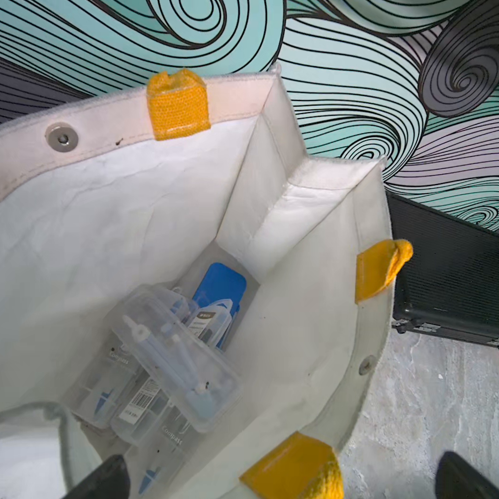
end effector tip to the canvas bag at column 97, row 218 distance: 0.202 m
